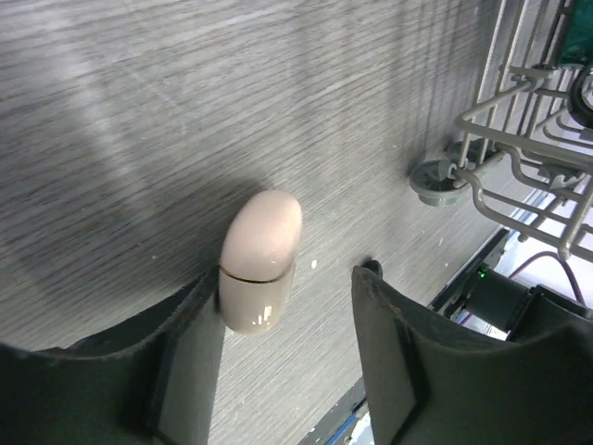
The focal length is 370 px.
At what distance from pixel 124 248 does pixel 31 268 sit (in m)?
0.025

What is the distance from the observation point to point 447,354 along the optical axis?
0.184 feet

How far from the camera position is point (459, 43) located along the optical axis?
20.9 cm

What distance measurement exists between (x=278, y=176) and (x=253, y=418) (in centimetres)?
16.4

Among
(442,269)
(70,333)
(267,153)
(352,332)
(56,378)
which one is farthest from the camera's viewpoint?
(442,269)

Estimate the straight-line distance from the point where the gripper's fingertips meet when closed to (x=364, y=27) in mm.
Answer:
105

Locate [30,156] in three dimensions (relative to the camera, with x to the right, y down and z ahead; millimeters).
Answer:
(-66, -17, 89)

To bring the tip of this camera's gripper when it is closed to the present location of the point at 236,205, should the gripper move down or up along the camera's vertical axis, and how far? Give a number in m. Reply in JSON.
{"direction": "up", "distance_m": 0.026}

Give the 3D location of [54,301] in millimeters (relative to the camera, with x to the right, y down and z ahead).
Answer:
(-73, 23, 109)

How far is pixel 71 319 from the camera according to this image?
11.5 centimetres

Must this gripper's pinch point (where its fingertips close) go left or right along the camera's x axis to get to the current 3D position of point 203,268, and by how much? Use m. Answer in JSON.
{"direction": "left", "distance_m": 0.034}

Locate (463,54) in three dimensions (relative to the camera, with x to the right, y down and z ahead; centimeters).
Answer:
(10.1, -10.3, 21.8)

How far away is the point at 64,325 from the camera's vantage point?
0.114 meters

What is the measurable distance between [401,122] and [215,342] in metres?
0.152

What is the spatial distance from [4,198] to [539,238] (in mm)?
212

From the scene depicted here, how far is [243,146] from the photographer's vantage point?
0.133 m

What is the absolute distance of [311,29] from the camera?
13.2 cm

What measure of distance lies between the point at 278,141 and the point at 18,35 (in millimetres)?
85

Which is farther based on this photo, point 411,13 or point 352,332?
point 352,332

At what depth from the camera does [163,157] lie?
0.373 feet

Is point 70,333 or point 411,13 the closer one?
point 70,333

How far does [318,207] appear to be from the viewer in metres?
0.182

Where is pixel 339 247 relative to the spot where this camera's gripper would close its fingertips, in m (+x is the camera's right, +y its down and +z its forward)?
(0.028, -0.005, 0.064)

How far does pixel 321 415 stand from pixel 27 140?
0.308m

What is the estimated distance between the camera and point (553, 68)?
20.0cm

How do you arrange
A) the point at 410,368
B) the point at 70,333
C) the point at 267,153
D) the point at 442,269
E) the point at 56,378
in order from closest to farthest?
1. the point at 56,378
2. the point at 410,368
3. the point at 70,333
4. the point at 267,153
5. the point at 442,269

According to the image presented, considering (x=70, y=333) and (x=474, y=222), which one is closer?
(x=70, y=333)
